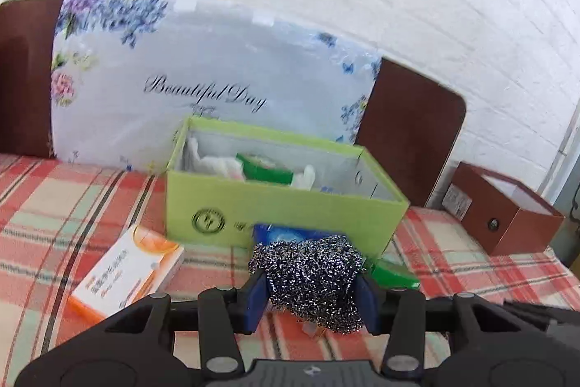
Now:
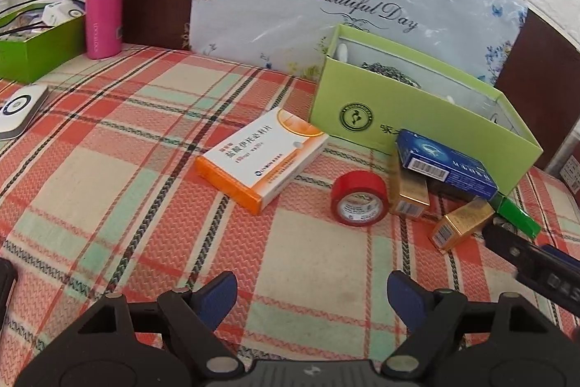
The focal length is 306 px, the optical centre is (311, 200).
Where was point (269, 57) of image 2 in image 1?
[128, 158]
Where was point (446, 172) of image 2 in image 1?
hidden
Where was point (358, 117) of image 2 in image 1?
[210, 220]
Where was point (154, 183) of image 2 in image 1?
[39, 324]
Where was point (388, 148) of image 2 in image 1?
[246, 244]
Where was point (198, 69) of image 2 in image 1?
[62, 184]
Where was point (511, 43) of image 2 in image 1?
[367, 97]
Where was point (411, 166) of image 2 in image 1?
hidden
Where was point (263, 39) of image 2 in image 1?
[120, 141]
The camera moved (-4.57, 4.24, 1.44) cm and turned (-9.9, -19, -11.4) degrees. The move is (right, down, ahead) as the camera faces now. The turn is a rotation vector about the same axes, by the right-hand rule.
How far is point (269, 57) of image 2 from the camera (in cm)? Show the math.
Match in image 1: (128, 158)
Lens distortion: too large to triangulate
Depth ≈ 42.5 cm
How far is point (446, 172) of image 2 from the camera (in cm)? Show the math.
Match in image 1: hidden, so can't triangulate
Depth ≈ 27.1 cm
